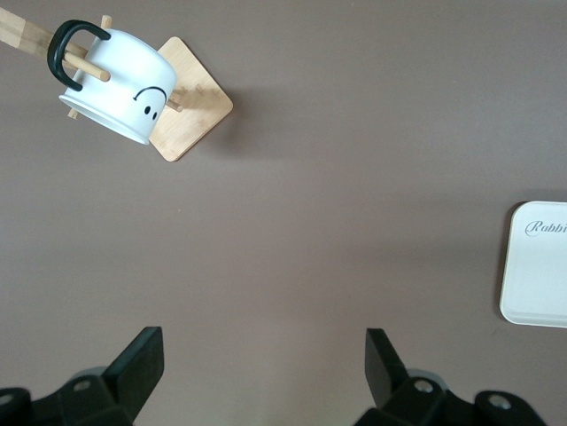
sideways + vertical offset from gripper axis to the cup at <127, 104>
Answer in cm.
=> left: 14.6 centimeters, up: 15.6 centimeters
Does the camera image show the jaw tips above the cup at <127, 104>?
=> no
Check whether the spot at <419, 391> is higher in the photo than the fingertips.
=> no
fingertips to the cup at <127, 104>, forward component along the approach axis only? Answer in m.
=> around 0.183 meters
